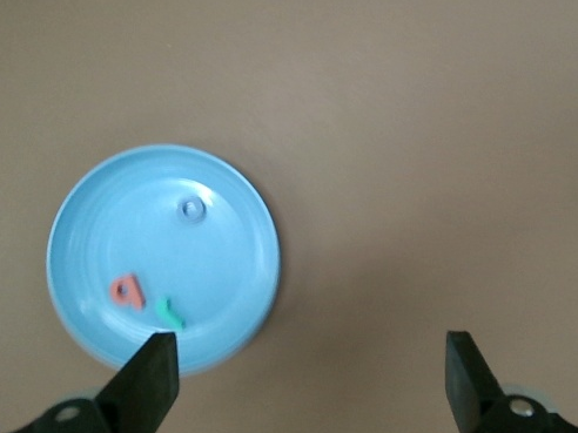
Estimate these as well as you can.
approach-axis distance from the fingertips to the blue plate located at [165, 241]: 24.5 cm.
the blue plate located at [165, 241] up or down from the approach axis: Down.
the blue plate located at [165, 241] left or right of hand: Left.
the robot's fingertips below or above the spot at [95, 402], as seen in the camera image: Above.
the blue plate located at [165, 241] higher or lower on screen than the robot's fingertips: Higher.
